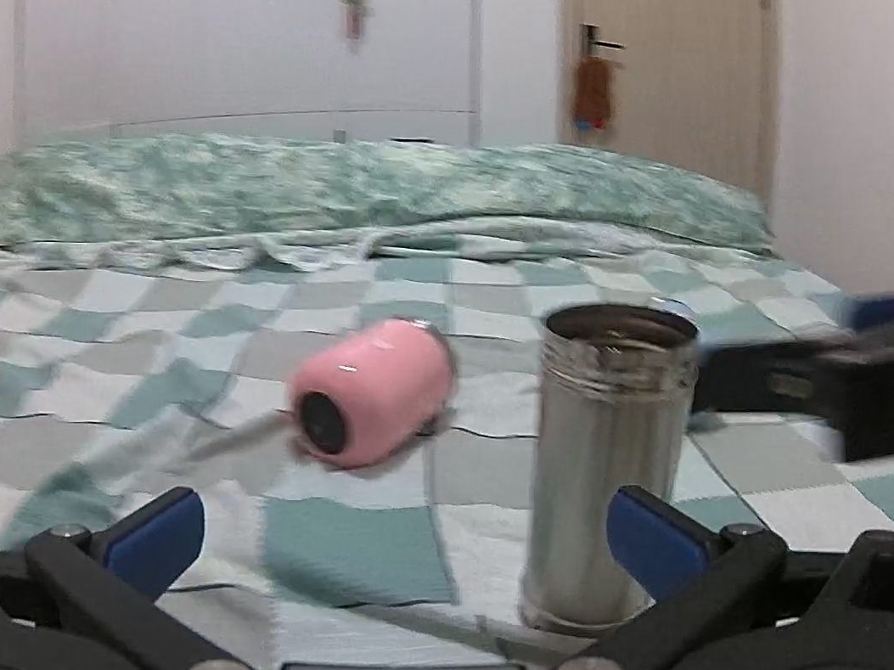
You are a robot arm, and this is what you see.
> Looking at the picture, what's the actual width of the pink cup @ (373, 394)? Measure in centimeters.
~8.1 centimeters
> Tell me how long the pink cup @ (373, 394) is, end to end. Measure in centimeters.
~12.0 centimeters
> What is the depth value of the pink cup @ (373, 394)? Measure in centimeters.
~39.1 centimeters
> Give an estimate of the distance between the steel cup @ (606, 466) and the checked bed sheet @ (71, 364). Measure in centimeters.
~52.7 centimeters
